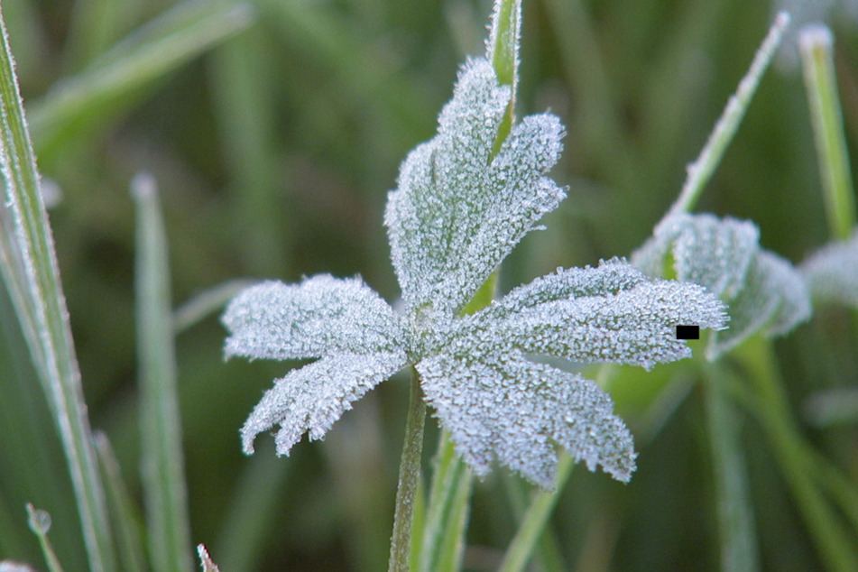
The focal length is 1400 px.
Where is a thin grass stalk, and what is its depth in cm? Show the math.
Position in the image: (728, 120)
Edges: (665, 217), (788, 13)
Apparent size = sqrt((788 - 665)**2 + (217 - 13)**2) = 238 px
Actual size ~ 2.0 cm
Distance = focal length * actual size / apparent size = 1400 * 2.0 / 238 = 11.8 cm
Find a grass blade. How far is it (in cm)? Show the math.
Position in the image: (731, 479)
Edges: (715, 364), (742, 569)
Apparent size = sqrt((742 - 715)**2 + (569 - 364)**2) = 207 px
Actual size ~ 2.1 cm
Distance = focal length * actual size / apparent size = 1400 * 2.1 / 207 = 14.2 cm
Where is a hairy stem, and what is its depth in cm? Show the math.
Position in the image: (408, 479)
Edges: (397, 571), (415, 371)
Apparent size = sqrt((415 - 397)**2 + (571 - 371)**2) = 201 px
Actual size ~ 1.4 cm
Distance = focal length * actual size / apparent size = 1400 * 1.4 / 201 = 9.8 cm
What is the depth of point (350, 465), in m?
0.185
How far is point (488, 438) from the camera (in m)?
0.089
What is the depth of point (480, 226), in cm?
9.9
